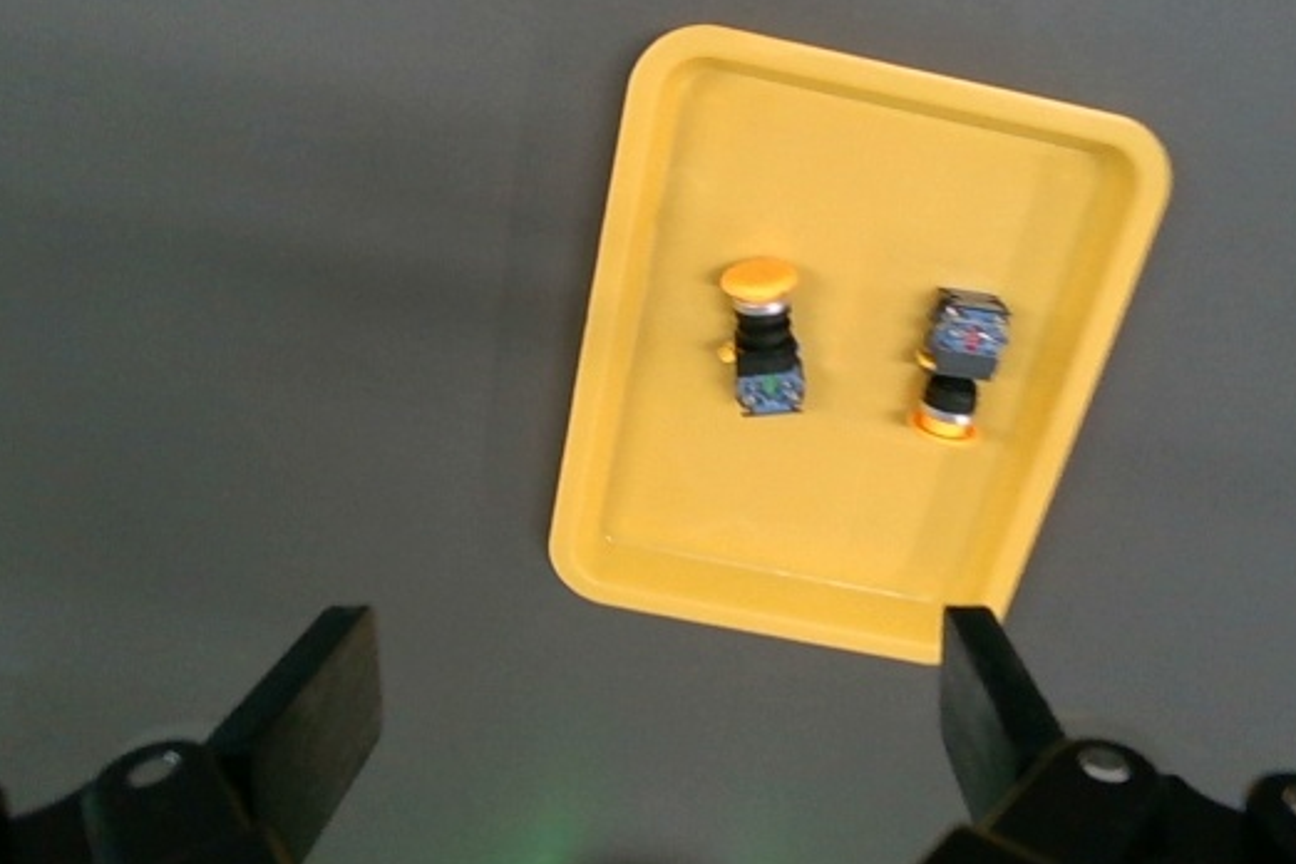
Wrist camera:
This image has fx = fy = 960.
check: width of the yellow tray located at (828,522) < 40 cm? Answer: Yes
